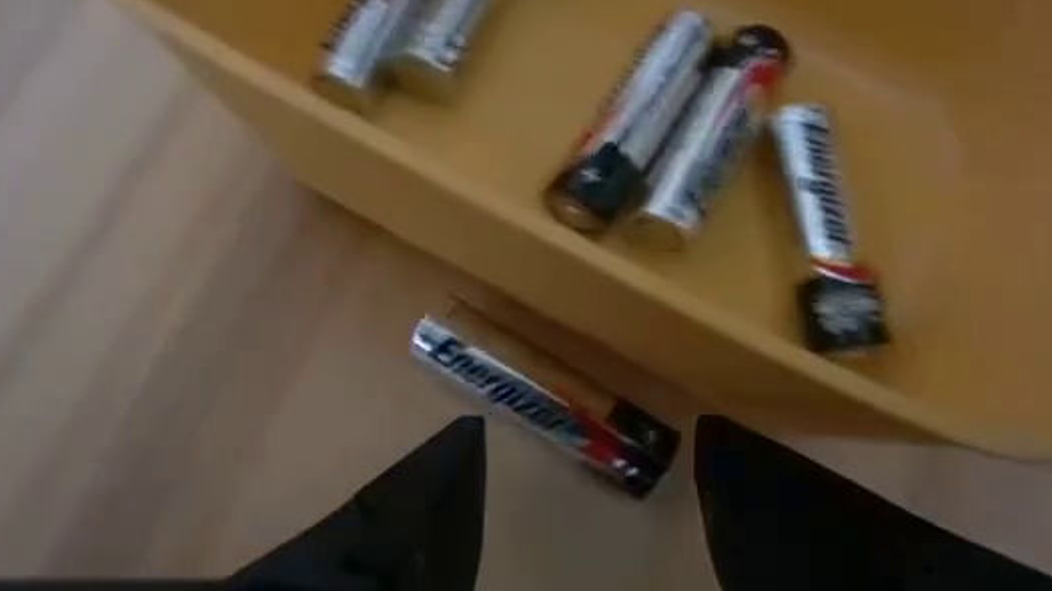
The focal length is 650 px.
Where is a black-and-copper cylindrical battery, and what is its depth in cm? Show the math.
Location: (838, 299)
Opposite edges: (800, 105), (849, 350)
Apparent span = √((849 − 800)² + (350 − 105)²) = 250 px
True span ≈ 5.0 cm
Distance from the camera = focal length × true span ÷ apparent span = 650 × 5.0 ÷ 250 = 13.0 cm
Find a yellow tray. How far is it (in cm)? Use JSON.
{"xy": [982, 67], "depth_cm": 12.9}
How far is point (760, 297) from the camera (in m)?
0.127
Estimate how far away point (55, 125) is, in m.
0.134
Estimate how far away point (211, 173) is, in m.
0.133
